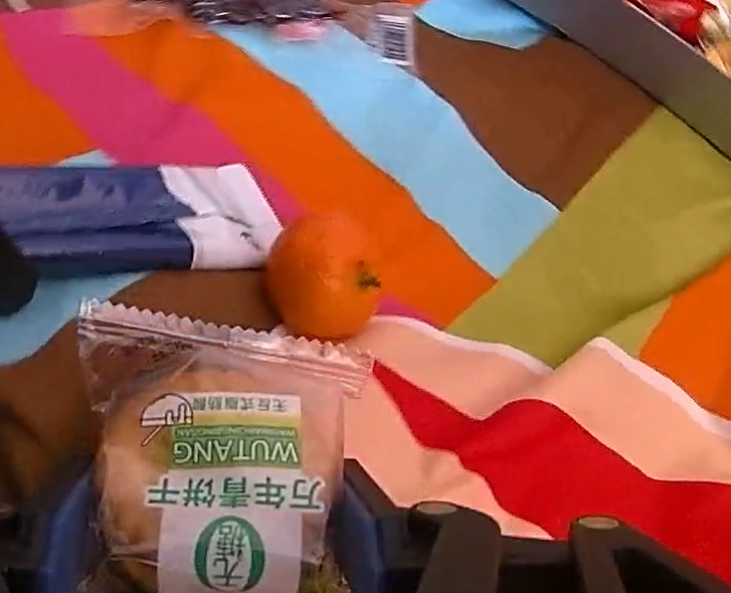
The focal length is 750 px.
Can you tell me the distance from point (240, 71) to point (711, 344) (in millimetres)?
206

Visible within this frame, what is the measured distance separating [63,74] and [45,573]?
0.694 feet

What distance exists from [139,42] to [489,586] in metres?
0.254

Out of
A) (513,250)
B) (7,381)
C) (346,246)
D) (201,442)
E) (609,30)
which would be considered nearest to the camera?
(201,442)

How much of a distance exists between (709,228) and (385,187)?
13.7 cm

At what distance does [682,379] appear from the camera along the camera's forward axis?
0.834 ft

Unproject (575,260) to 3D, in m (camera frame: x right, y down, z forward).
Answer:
(0.080, -0.013, 0.274)

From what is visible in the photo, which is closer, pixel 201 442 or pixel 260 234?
pixel 201 442

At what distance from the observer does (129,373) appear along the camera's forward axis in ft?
0.445

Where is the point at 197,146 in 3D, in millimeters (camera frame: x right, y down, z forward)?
(-56, -51, 246)

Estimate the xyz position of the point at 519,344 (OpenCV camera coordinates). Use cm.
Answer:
(5.3, 1.6, 25.1)

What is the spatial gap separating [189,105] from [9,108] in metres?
0.065

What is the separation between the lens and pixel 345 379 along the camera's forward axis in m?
0.141

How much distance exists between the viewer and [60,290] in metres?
0.170

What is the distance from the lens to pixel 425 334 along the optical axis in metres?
0.236

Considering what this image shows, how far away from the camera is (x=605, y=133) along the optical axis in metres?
0.306

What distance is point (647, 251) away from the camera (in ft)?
0.908

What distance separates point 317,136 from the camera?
0.888 feet

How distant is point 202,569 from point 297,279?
0.338ft

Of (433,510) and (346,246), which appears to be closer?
(433,510)

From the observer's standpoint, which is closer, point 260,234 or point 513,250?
point 260,234

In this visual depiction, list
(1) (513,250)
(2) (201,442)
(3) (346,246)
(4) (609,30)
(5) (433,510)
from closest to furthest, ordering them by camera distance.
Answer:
1. (5) (433,510)
2. (2) (201,442)
3. (3) (346,246)
4. (1) (513,250)
5. (4) (609,30)

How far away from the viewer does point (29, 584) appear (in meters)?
0.081
